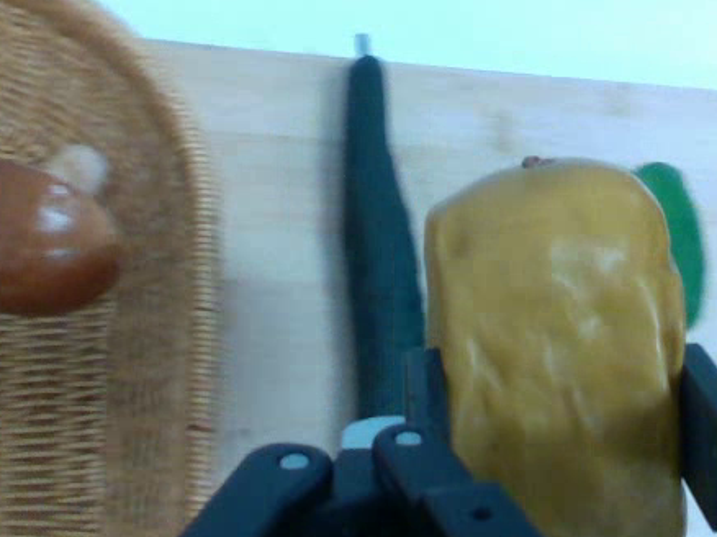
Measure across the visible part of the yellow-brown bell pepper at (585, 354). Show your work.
Actual span ≈ 4.4 cm
Opposite edges: (439, 354), (683, 354)
Span in the image = 683 - 439 = 244 px
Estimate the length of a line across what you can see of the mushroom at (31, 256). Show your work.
Actual span ≈ 5.9 cm
Opposite edges: (19, 164), (39, 315)
Span in the image = √((39 - 19)² + (315 - 164)²) = 152 px
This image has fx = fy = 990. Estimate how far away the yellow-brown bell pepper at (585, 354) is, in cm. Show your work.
Distance = focal length · actual span / span in the image = 990 · 4.4 / 244 = 17.9 cm
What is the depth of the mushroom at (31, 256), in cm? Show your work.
Distance = focal length · actual span / span in the image = 990 · 5.9 / 152 = 38.4 cm
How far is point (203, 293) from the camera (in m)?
0.37
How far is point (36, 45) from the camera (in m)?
0.43
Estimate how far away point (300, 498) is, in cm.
13.1
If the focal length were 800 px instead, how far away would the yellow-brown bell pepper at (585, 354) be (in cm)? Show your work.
Distance = focal length · actual span / span in the image = 800 · 4.4 / 244 = 14.4 cm
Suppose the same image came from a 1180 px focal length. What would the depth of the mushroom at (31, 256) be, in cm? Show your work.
Distance = focal length · actual span / span in the image = 1180 · 5.9 / 152 = 45.8 cm
